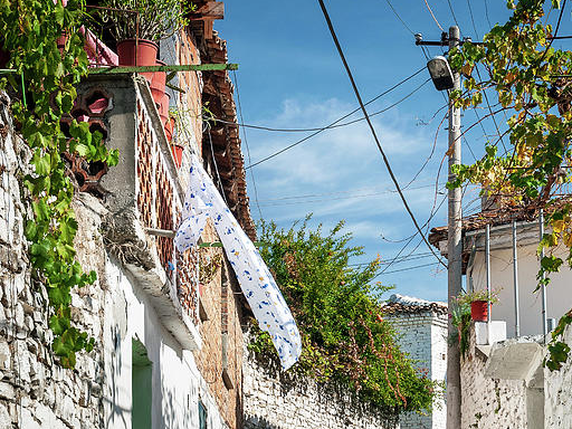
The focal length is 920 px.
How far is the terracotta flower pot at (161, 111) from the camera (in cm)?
742.4
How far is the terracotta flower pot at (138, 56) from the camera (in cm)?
678.1
